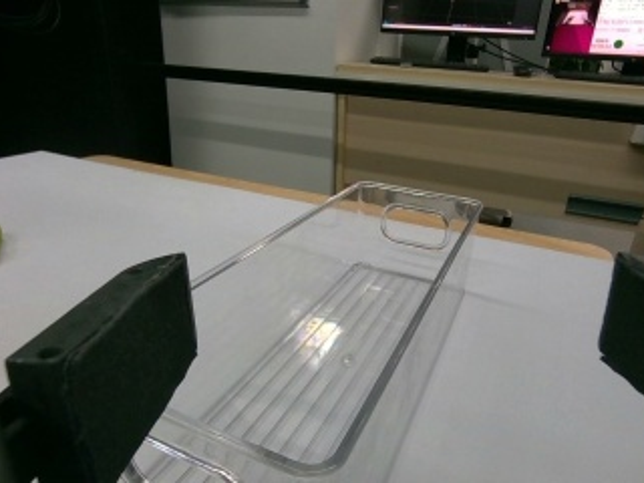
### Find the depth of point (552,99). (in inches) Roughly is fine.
38 in.

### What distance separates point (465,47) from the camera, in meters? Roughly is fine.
1.74 m.

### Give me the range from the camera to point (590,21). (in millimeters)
1408 mm.

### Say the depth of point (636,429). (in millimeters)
207 mm.

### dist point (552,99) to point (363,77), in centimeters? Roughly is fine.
65 cm.

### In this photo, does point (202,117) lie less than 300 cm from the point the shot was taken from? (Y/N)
Y.

